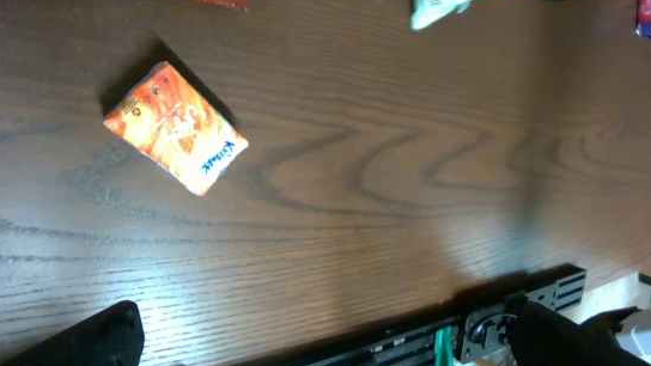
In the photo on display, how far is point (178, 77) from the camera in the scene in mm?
234

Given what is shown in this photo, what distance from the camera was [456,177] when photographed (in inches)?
17.04

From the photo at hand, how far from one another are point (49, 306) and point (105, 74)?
0.154m

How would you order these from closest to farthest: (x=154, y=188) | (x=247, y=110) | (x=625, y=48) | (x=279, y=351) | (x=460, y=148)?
1. (x=154, y=188)
2. (x=247, y=110)
3. (x=279, y=351)
4. (x=460, y=148)
5. (x=625, y=48)

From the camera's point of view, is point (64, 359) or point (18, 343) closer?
point (64, 359)

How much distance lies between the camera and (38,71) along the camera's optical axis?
22.3 centimetres

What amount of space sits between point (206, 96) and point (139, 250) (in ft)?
0.388

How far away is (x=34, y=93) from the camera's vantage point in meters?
0.224

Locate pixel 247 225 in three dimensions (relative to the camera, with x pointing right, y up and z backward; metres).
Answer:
(-0.063, -0.034, -0.311)

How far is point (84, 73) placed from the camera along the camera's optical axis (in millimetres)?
235

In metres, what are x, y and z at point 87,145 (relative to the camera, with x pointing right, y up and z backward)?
(-0.149, 0.024, -0.243)

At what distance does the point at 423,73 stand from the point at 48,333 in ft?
1.201

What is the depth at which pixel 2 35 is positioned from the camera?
0.695ft

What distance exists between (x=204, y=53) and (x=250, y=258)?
6.37 inches

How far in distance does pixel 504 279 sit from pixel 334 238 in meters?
0.299

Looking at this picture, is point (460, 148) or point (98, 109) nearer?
point (98, 109)

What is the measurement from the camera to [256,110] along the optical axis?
0.974 ft

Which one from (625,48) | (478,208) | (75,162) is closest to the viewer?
(75,162)

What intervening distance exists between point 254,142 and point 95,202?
0.116m

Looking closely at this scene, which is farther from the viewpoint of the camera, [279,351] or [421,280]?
[421,280]

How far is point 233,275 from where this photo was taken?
313mm

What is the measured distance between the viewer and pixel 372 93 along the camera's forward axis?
35.0cm

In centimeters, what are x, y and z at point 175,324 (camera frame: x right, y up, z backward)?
(-11.5, -10.9, -29.5)
